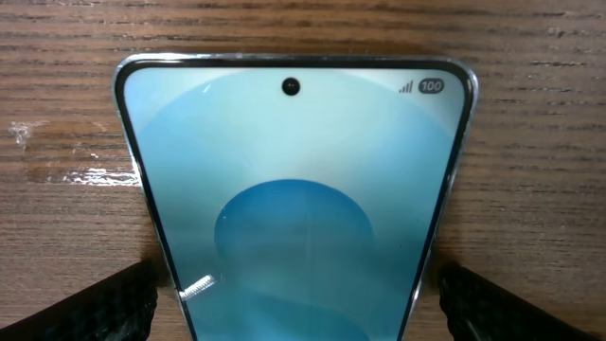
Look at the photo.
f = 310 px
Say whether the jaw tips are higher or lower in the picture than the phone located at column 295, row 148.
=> Lower.
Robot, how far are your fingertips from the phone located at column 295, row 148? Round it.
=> 0.05m.
